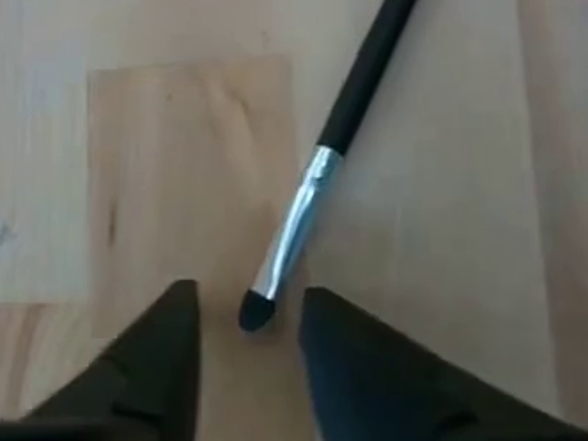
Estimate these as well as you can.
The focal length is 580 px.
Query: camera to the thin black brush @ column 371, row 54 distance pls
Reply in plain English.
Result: The thin black brush @ column 371, row 54 lies at roughly 9.9 centimeters from the camera.
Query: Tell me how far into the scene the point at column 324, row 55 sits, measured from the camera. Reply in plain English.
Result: The estimated depth of the point at column 324, row 55 from the camera is 10.0 centimeters.
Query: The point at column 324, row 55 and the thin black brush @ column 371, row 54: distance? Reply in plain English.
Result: The segment joining the point at column 324, row 55 and the thin black brush @ column 371, row 54 has a length of 0.8 centimeters.
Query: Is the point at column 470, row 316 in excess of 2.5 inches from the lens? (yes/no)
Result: yes
